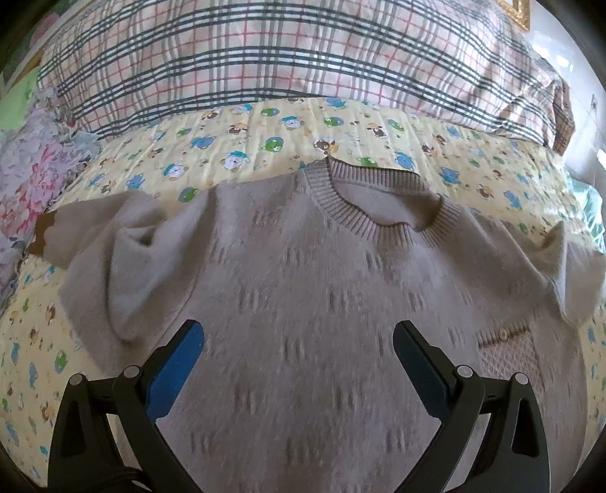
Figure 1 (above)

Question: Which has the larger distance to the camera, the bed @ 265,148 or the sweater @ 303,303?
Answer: the bed

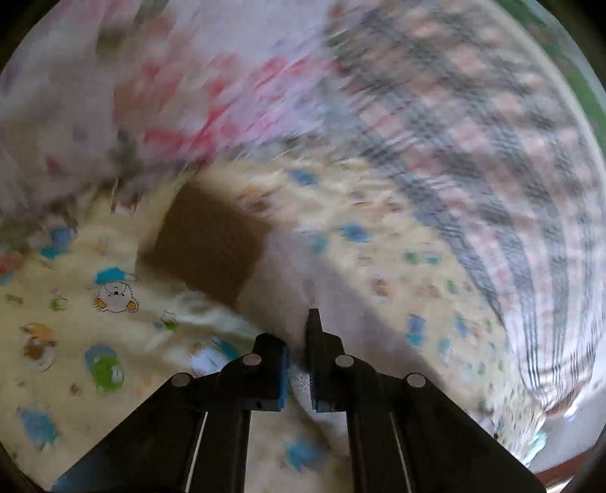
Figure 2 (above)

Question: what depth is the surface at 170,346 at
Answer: 113 mm

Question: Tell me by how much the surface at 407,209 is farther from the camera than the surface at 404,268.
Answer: 55 mm

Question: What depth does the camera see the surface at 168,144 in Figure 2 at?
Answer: 126 mm

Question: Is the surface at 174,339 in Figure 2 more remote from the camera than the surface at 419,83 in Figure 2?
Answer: no

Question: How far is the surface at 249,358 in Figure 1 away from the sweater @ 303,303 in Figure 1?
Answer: 55 mm

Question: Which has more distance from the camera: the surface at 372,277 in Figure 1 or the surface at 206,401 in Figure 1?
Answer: the surface at 372,277 in Figure 1

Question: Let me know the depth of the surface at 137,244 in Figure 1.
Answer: 134 mm

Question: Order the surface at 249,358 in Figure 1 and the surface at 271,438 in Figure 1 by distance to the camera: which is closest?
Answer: the surface at 271,438 in Figure 1

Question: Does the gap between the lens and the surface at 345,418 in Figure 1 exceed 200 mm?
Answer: no

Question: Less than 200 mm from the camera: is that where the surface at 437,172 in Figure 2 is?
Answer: no

